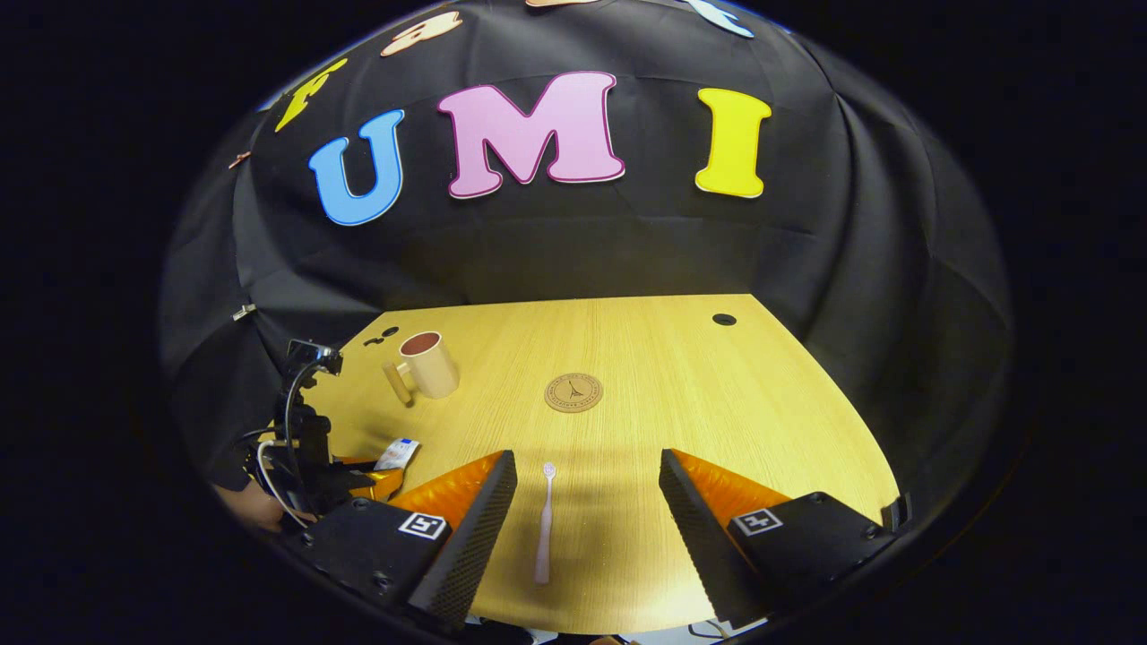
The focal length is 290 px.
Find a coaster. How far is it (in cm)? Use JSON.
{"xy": [575, 388], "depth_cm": 44.7}
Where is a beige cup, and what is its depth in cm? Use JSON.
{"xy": [427, 364], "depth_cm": 42.0}
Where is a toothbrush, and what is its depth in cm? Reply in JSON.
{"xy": [547, 468], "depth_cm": 31.5}
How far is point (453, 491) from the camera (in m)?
0.098
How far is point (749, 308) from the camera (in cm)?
62.5
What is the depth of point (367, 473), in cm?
23.8
